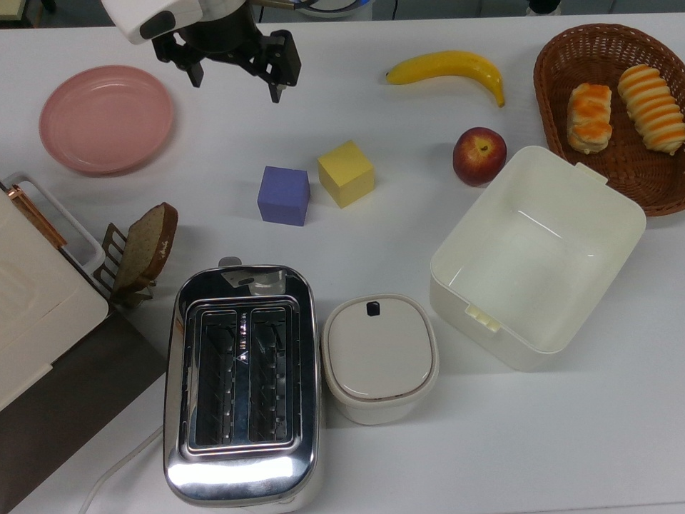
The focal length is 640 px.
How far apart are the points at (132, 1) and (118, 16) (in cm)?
1.7
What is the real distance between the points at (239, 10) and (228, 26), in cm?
1.7
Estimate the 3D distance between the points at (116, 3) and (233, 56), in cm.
13.3
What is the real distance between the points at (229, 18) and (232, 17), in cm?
0.3
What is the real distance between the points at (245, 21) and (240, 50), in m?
0.049
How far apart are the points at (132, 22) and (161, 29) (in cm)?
2.6
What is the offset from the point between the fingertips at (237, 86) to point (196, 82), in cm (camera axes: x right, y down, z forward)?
-4.5, -0.2, -1.0
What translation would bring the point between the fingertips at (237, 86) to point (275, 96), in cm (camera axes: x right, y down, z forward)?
4.7, 1.6, -1.9
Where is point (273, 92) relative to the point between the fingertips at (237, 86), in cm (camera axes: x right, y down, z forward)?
4.5, 1.3, -2.5
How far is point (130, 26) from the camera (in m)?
0.525
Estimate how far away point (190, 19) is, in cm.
54.7
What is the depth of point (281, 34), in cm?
63.4
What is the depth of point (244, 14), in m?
0.588
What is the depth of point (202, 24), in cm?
57.0
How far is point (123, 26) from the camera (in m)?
0.526
